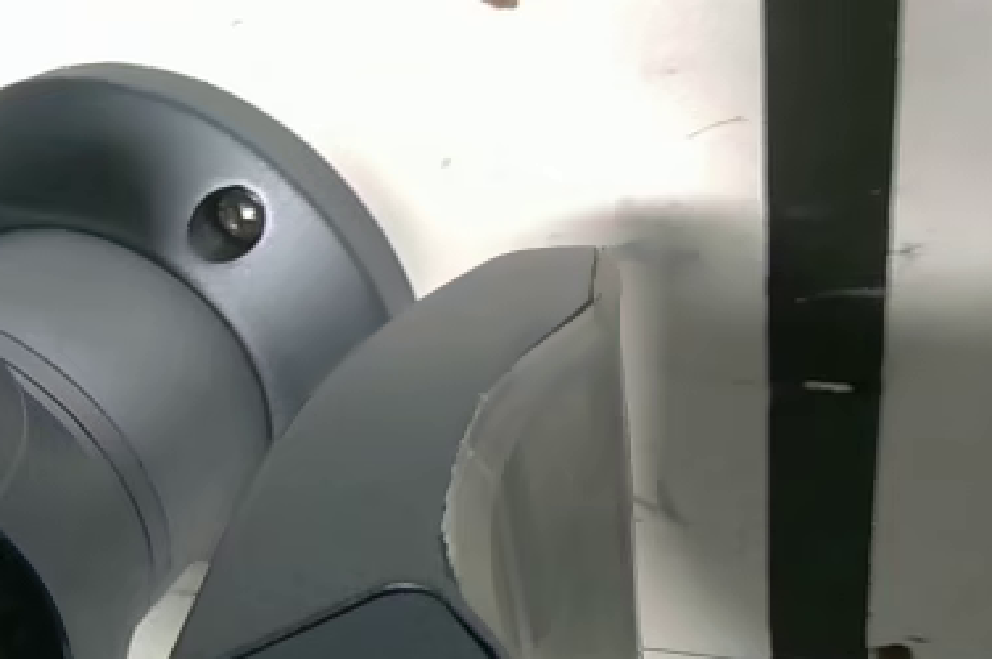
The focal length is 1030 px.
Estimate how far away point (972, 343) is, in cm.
17.1
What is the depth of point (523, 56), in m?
0.16
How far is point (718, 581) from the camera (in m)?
0.21
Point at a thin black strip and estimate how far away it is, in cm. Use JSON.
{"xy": [837, 196], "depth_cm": 16.4}
